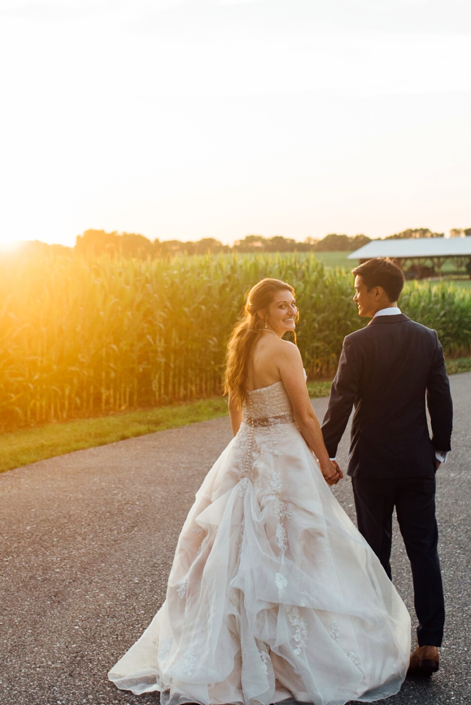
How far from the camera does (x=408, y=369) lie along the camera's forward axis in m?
3.62

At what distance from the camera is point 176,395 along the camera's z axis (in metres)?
13.3

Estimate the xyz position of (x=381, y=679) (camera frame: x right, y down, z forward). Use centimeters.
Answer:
(66, 147, 340)

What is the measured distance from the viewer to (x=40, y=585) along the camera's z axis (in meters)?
4.67

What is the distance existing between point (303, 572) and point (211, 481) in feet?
2.12

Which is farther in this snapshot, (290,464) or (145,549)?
(145,549)

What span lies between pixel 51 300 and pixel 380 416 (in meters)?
8.49

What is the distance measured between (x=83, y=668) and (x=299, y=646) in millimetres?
1087

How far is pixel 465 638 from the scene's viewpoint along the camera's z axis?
13.0 ft

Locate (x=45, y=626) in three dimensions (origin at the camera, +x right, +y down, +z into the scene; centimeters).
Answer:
(-103, 149, 405)

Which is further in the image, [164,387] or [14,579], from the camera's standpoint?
[164,387]

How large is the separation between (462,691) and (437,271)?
63403 millimetres

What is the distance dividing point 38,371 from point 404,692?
27.4ft

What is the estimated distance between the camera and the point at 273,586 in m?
3.32

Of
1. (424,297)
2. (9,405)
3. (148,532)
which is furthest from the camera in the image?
(424,297)

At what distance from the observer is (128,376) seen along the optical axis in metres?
12.2

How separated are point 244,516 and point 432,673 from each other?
1149 mm

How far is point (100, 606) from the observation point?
14.2 ft

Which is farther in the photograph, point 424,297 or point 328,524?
point 424,297

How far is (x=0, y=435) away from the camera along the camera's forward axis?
32.8 feet

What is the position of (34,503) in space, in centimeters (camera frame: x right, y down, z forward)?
(-177, 133, 655)

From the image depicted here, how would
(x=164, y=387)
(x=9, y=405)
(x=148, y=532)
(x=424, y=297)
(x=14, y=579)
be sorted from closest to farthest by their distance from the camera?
1. (x=14, y=579)
2. (x=148, y=532)
3. (x=9, y=405)
4. (x=164, y=387)
5. (x=424, y=297)

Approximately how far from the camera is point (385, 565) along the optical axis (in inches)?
152
